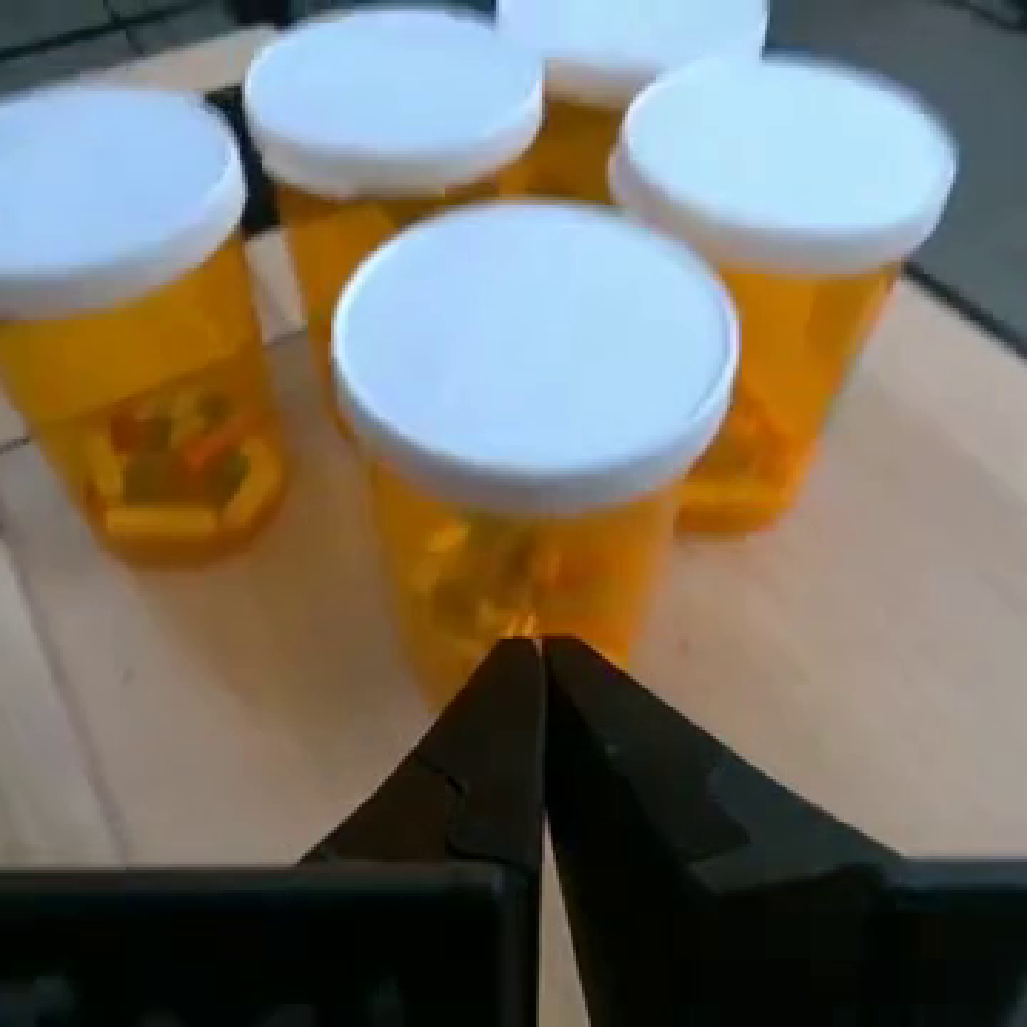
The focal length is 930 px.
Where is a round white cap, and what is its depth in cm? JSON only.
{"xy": [392, 95], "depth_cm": 13.4}
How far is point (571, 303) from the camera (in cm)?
10.3
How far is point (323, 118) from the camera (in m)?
0.131
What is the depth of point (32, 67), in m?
2.254
